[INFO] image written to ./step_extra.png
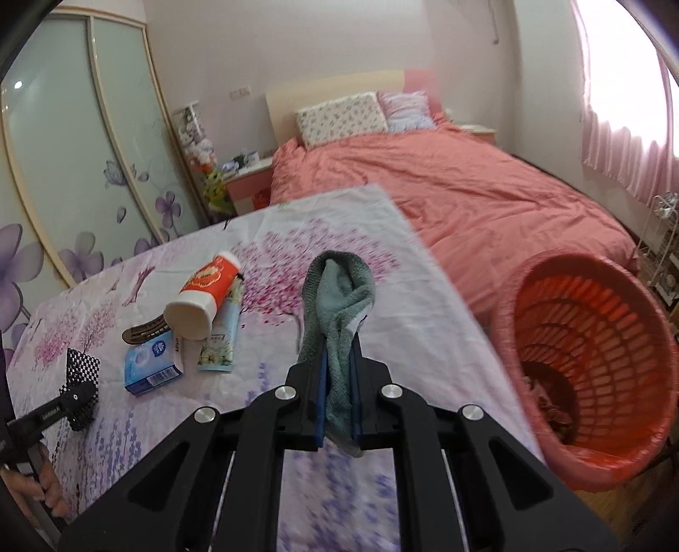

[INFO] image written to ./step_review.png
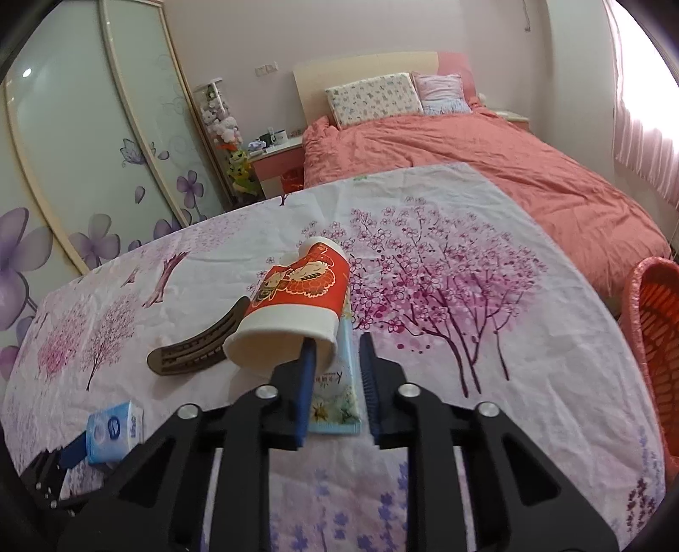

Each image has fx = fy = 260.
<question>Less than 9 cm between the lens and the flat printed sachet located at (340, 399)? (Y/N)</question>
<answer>N</answer>
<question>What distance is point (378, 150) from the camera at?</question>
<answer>roughly 113.7 cm</answer>
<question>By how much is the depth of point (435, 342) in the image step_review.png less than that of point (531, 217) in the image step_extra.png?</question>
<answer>53.7 cm</answer>
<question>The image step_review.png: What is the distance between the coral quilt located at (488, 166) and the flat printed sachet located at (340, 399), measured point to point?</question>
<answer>roughly 109.1 cm</answer>
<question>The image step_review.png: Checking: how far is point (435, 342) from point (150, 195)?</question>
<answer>roughly 159.7 cm</answer>
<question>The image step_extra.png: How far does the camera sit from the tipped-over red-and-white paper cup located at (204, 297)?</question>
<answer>roughly 19.5 cm</answer>
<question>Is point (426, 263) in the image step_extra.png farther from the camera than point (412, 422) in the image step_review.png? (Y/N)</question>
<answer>Y</answer>
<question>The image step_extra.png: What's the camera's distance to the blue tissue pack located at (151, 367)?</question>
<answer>roughly 18.6 cm</answer>
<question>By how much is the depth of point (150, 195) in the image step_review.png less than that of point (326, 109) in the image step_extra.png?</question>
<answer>53.6 cm</answer>
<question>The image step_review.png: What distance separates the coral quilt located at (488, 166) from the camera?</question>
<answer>roughly 87.2 cm</answer>
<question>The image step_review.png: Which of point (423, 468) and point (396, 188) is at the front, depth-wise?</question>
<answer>point (423, 468)</answer>
